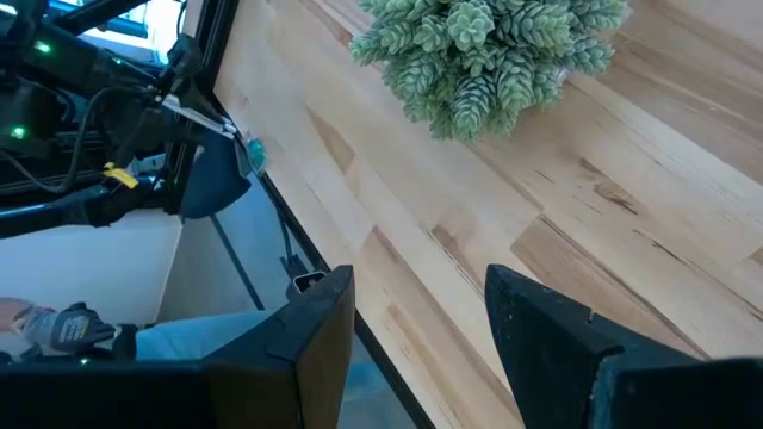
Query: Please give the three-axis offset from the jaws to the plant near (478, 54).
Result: 34 millimetres right; 63 millimetres up; 111 millimetres forward
